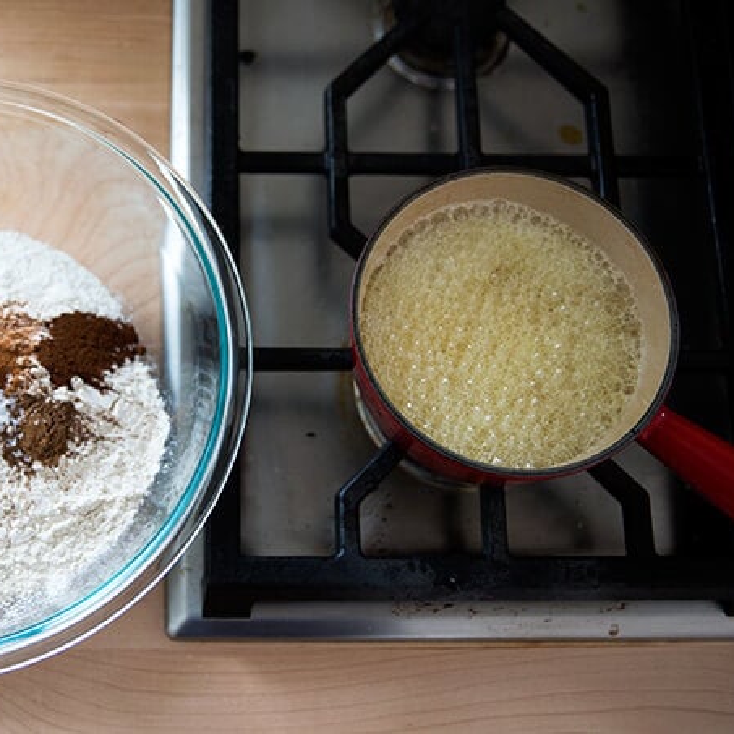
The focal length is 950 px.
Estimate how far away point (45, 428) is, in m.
0.59
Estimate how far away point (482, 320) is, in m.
0.58
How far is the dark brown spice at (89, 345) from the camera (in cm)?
61.7
